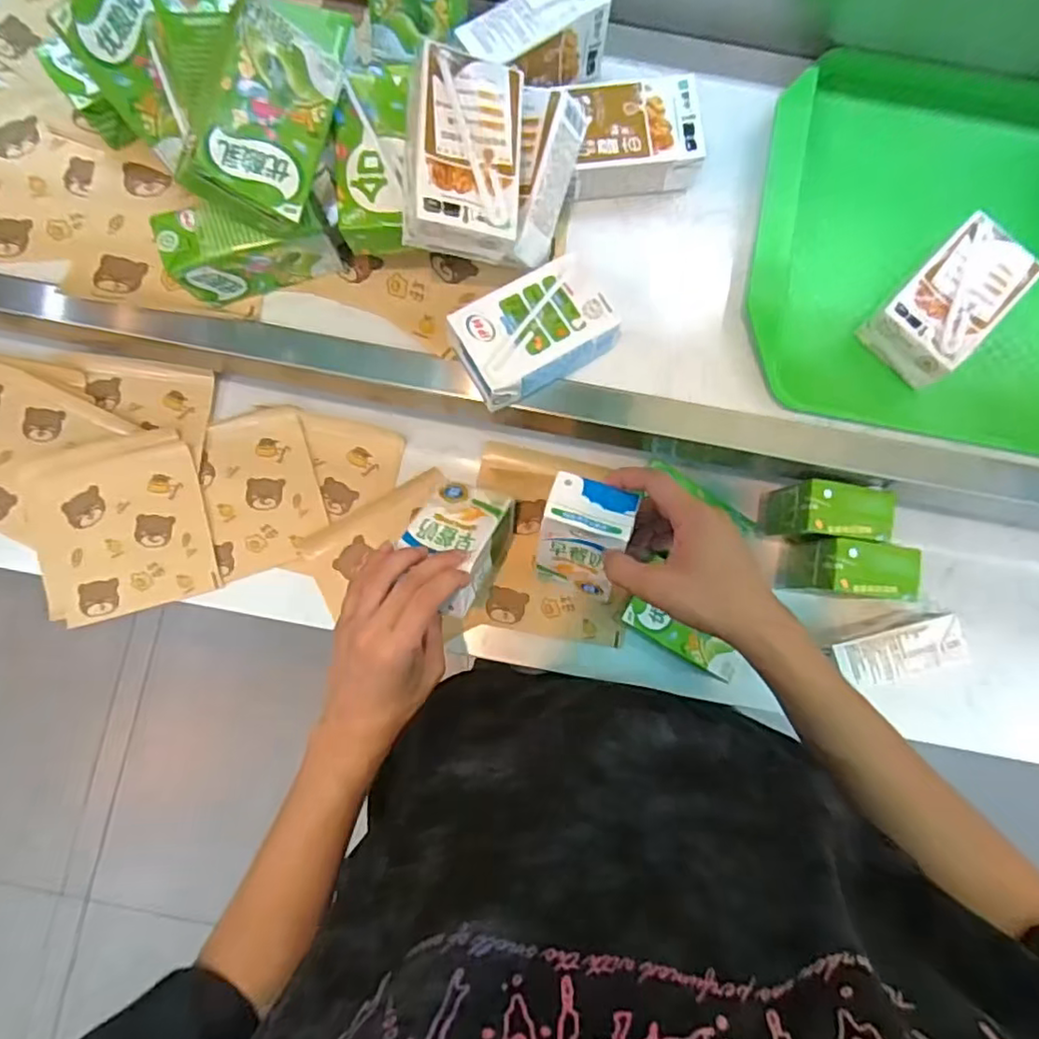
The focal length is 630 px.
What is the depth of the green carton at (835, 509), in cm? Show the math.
Edges: (759, 508), (895, 512)
Actual span ≈ 11.2 cm
Apparent span = √((895 - 759)² + (512 - 508)²) = 136 px
Distance from the camera = focal length × actual span / apparent span = 630 × 11.2 / 136 = 51.9 cm
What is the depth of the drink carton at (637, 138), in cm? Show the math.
Edges: (579, 153), (705, 153)
Actual span ≈ 9.5 cm
Apparent span = 705 - 579 = 126 px
Distance from the camera = focal length × actual span / apparent span = 630 × 9.5 / 126 = 47.5 cm
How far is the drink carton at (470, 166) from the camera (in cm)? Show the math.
Edges: (468, 56), (458, 257)
Actual span ≈ 12.7 cm
Apparent span = √((468 - 458)² + (257 - 56)²) = 201 px
Distance from the camera = focal length × actual span / apparent span = 630 × 12.7 / 201 = 39.8 cm
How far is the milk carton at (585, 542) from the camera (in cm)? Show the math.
Edges: (602, 481), (568, 583)
Actual span ≈ 8.2 cm
Apparent span = √((602 - 568)² + (583 - 481)²) = 108 px
Distance from the camera = focal length × actual span / apparent span = 630 × 8.2 / 108 = 47.8 cm
